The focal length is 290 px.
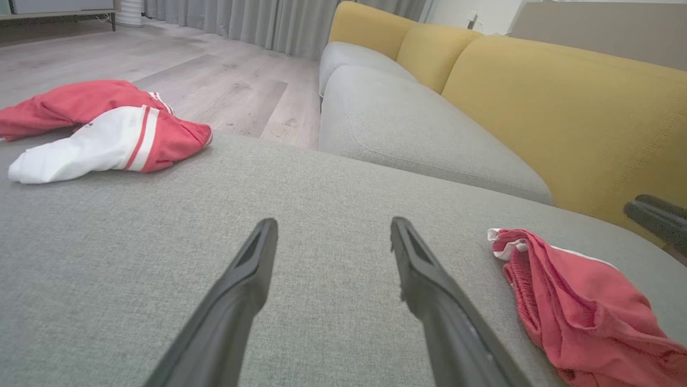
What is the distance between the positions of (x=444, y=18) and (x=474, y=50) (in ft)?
4.969

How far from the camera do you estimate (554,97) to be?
2.831ft

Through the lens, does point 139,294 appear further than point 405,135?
No

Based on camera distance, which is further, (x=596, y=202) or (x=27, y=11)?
(x=27, y=11)

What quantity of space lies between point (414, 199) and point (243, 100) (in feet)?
5.118

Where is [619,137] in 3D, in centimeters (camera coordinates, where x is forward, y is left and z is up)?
(65.7, -62.7, 12.8)

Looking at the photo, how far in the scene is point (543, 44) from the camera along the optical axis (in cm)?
105.2

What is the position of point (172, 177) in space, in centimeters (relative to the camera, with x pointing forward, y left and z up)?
(28.5, 17.2, 1.6)

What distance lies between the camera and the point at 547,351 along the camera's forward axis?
20.4 cm

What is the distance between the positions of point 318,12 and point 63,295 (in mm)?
3738

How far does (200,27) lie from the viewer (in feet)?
10.697

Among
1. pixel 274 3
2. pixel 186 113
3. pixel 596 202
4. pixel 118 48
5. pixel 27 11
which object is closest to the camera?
pixel 596 202

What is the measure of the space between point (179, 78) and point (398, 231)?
6.650 ft

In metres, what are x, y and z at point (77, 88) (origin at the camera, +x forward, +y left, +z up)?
(0.320, 0.311, 0.124)

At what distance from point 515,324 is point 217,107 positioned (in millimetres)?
1571

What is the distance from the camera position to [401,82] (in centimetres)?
134.3

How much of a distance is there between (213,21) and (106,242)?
3.854 meters

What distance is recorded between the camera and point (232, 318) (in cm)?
6.7

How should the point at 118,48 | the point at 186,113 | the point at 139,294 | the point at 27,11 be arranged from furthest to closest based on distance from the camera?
the point at 118,48
the point at 27,11
the point at 186,113
the point at 139,294

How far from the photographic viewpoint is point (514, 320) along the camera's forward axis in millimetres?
243

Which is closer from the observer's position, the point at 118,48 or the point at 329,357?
the point at 329,357

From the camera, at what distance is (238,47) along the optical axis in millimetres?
3007

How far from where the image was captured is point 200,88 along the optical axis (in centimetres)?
164.8
